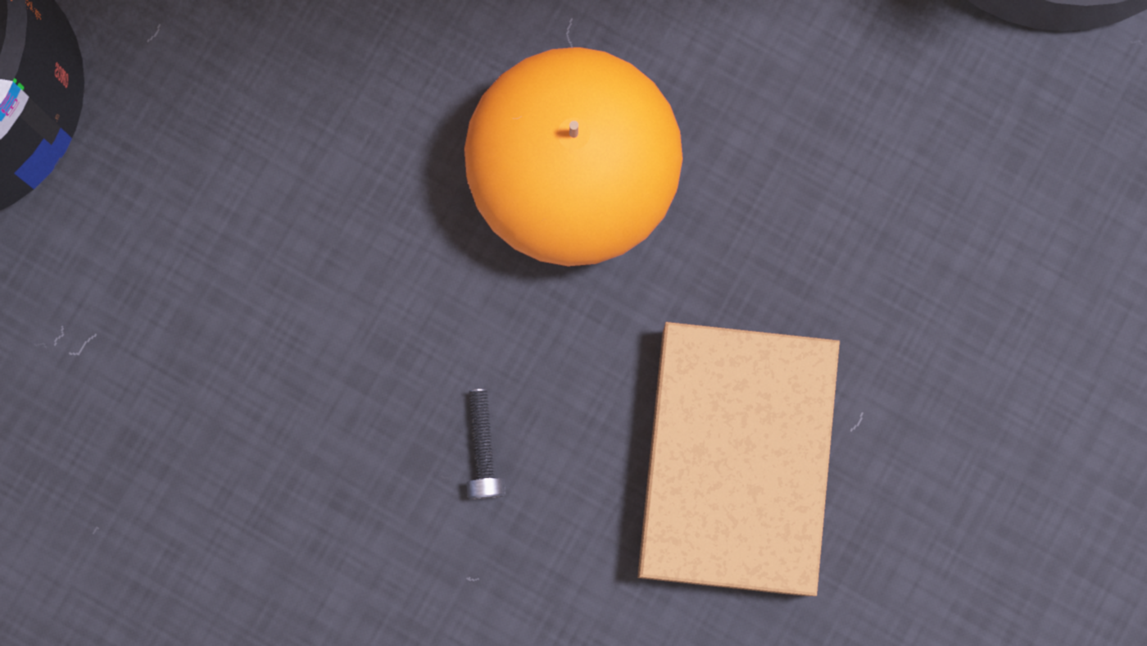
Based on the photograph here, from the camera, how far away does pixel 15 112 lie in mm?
574

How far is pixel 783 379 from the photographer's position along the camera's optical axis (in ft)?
1.984

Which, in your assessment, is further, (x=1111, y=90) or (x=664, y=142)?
(x=1111, y=90)

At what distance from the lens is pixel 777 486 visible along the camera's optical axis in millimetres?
600

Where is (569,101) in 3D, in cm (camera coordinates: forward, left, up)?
(57.8, 0.1, 6.3)

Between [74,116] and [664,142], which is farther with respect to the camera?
[74,116]

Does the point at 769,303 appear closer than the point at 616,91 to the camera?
No

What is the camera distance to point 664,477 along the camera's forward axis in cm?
60.1

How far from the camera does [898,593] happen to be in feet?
2.022

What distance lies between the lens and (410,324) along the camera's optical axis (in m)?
0.627

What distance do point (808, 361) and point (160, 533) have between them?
20.1 cm

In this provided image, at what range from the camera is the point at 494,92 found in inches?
23.26

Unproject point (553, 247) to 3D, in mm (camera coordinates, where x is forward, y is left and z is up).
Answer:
(589, 6, 22)

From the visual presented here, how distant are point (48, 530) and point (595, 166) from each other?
201 millimetres

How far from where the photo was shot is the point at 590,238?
0.585 m

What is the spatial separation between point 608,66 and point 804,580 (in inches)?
6.29

